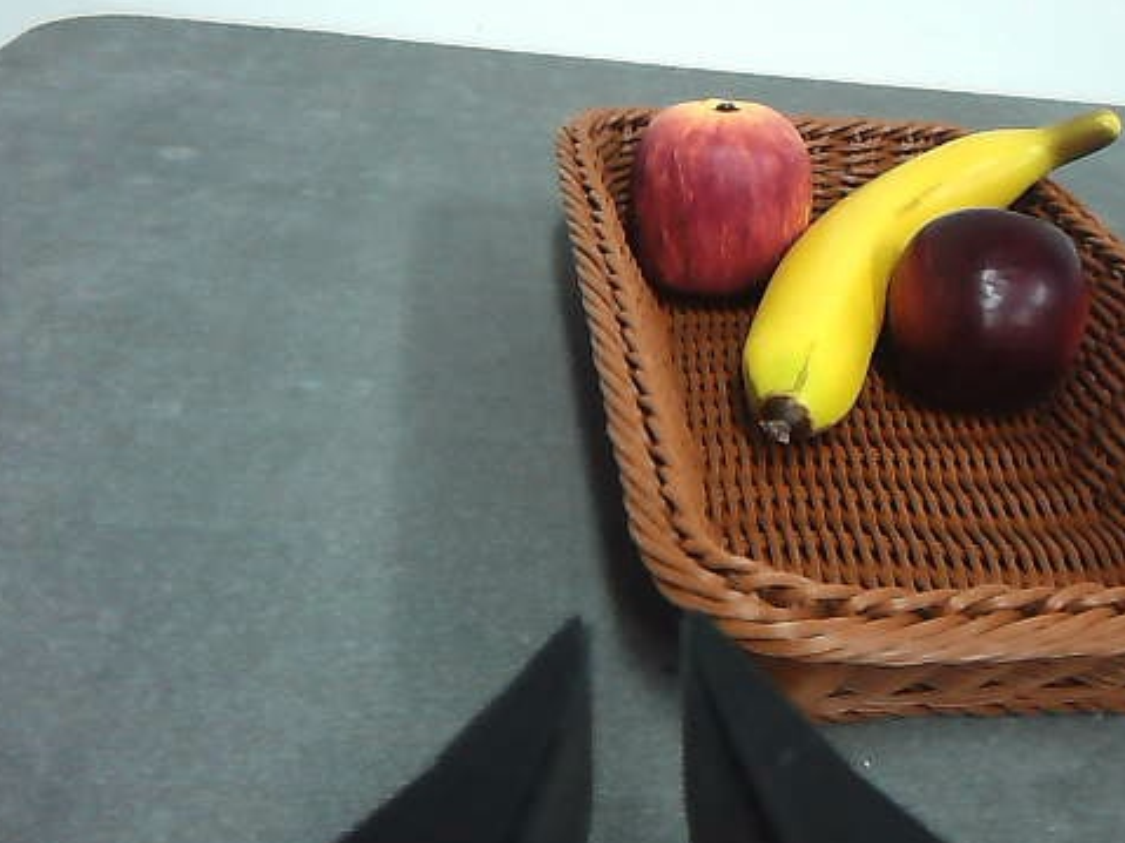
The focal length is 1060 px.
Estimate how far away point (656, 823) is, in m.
0.236
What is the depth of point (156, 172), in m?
0.485
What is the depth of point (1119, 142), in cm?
68.4
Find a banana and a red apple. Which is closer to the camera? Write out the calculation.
Banana: pixel (813, 336), depth ≈ 33.0 cm
Red apple: pixel (719, 165), depth ≈ 37.9 cm
Depths: 33.0 < 37.9
Closer to the camera: banana
